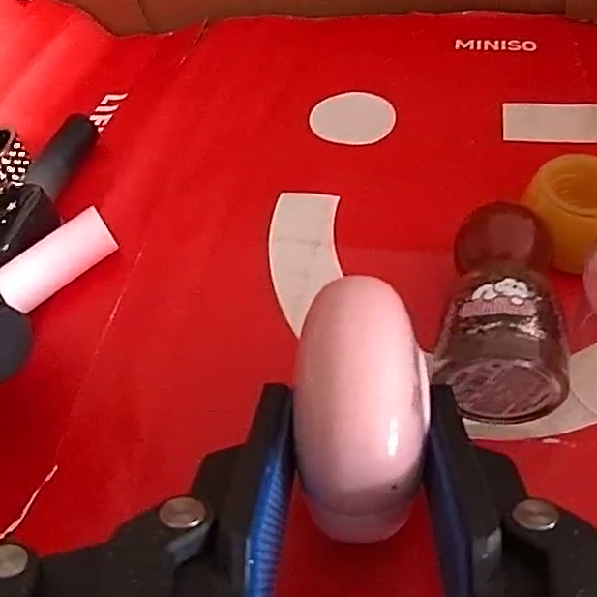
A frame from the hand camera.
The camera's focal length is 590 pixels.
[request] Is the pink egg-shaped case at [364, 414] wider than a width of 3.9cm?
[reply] no
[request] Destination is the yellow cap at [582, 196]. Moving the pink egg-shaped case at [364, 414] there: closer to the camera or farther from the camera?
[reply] farther
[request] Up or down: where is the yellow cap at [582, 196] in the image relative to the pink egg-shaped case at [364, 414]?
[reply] up
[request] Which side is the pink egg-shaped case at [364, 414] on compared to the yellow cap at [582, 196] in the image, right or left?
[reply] left
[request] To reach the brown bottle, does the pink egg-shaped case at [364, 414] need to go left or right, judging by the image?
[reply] right
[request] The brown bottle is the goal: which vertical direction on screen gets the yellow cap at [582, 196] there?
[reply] down
